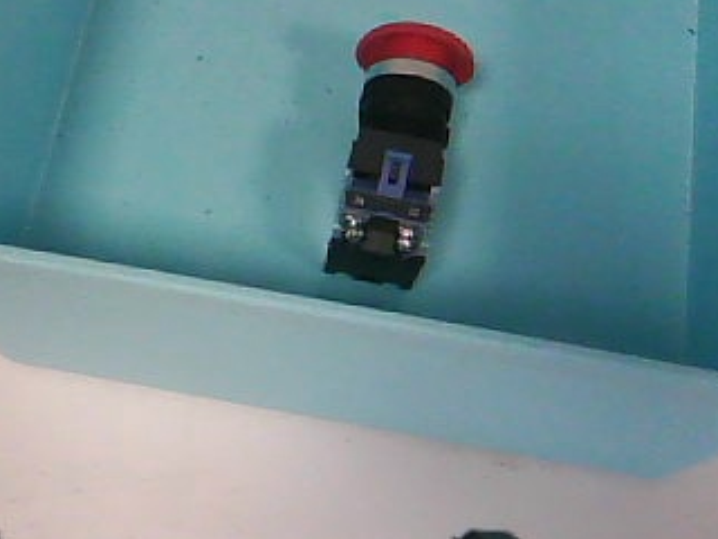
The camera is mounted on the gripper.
In this picture, how far from the camera is the spot at [541, 169]?
[A] 65 centimetres
[B] 105 centimetres
[C] 41 centimetres
=> C
How far does the spot at [624, 133] lie from the point of view of this shot?
[A] 83 centimetres
[B] 41 centimetres
[C] 168 centimetres
=> B
how far is the spot at [541, 169] from the spot at [360, 412] in real life
[A] 5 centimetres
[B] 12 centimetres
=> B
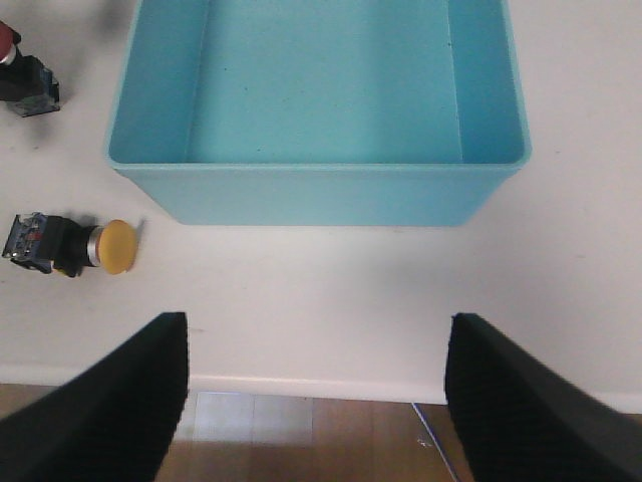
In this picture, how far from the camera is the spot at [556, 149]?
[A] 40 centimetres
[B] 63 centimetres
=> A
How far does the spot at [366, 421] lie from the point of view of this shot?
[A] 62 centimetres
[B] 103 centimetres
=> B
how far is the spot at [166, 91] from the spot at [556, 149] in real life
[A] 63 centimetres
[B] 31 centimetres
=> B
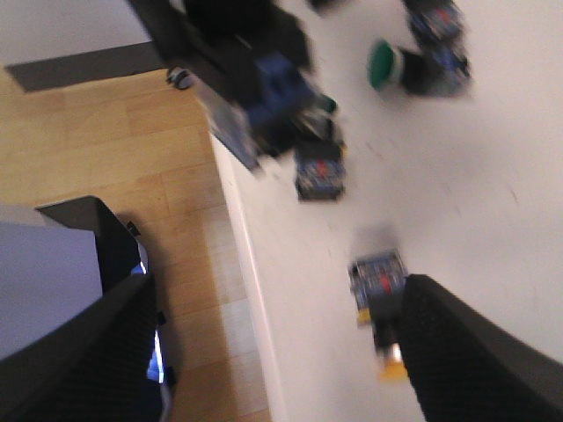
In this picture, how far from the camera is the spot at [183, 62]?
[A] 16 centimetres
[B] 9 centimetres
=> A
How far does the spot at [370, 138] lie from the point of view of this shot?
[A] 27 centimetres
[B] 54 centimetres
[C] 19 centimetres
[D] 38 centimetres
=> D
how far is the spot at [454, 274] from the spot at [370, 138] in real life
[A] 13 centimetres
[B] 22 centimetres
[C] 8 centimetres
[D] 5 centimetres
=> A
